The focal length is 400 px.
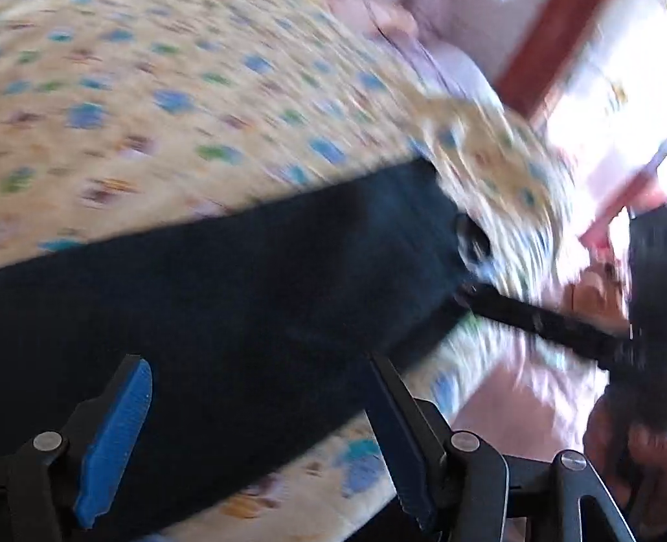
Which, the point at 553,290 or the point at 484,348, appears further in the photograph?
the point at 553,290

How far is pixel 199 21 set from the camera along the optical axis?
0.406m

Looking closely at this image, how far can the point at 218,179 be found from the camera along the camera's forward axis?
0.838 ft

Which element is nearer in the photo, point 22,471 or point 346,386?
point 22,471

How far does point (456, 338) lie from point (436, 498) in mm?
204

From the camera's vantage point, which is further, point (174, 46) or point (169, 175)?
point (174, 46)

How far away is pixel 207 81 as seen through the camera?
13.01 inches

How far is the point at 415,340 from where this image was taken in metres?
0.227

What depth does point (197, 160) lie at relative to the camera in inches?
10.19

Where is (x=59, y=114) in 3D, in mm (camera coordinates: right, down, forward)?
(-207, -123, 239)

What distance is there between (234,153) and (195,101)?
2.94 inches

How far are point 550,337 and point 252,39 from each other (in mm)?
446

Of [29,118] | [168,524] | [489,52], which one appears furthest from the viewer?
[489,52]

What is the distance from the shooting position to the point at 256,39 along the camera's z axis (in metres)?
0.425

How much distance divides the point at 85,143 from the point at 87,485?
0.253 meters

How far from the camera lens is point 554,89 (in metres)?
1.530

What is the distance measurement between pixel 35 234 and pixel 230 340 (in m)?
0.134

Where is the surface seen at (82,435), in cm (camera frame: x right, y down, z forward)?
(-5.1, 3.6, 6.7)

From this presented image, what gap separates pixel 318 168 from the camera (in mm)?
307

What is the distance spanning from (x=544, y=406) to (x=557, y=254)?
59.2 centimetres

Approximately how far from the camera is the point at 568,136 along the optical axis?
169.2cm

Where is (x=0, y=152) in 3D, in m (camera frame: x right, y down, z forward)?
(-0.238, -0.087, 0.206)

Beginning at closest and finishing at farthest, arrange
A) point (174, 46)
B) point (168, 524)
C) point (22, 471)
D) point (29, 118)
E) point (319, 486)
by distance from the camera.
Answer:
point (22, 471) < point (168, 524) < point (319, 486) < point (29, 118) < point (174, 46)
